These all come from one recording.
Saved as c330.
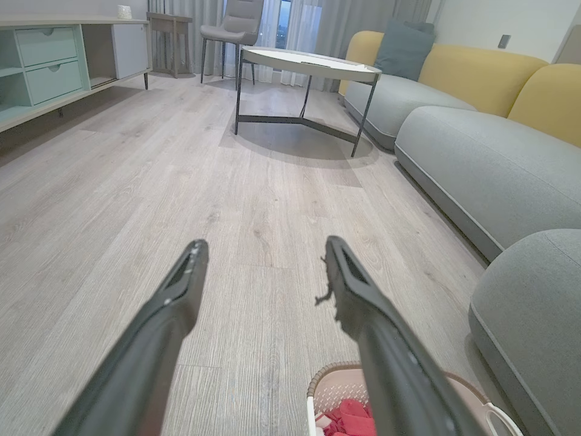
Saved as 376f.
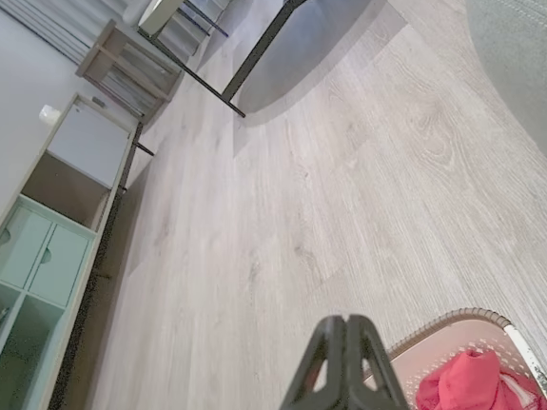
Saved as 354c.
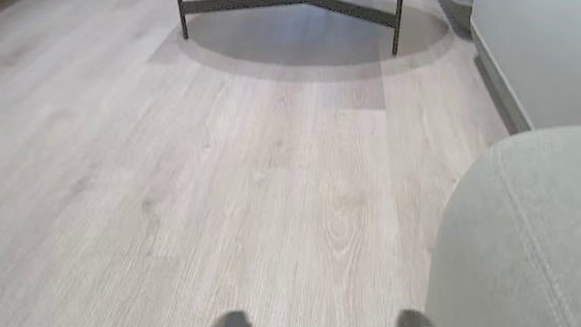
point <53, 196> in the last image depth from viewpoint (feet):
3.5
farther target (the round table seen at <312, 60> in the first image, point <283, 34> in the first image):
point <283, 34> in the first image
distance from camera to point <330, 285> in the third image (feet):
2.6
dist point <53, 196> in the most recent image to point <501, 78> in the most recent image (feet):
3.4
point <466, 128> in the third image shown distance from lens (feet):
4.1
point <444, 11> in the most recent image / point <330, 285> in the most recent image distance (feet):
5.1
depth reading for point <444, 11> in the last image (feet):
6.7
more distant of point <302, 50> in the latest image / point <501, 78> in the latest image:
point <302, 50> in the latest image
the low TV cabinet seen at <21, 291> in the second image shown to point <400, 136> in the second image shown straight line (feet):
4.7
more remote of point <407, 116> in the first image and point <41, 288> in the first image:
point <407, 116> in the first image
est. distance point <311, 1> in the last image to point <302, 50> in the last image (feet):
0.8
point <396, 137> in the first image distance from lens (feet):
5.7
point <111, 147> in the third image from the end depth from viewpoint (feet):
4.5
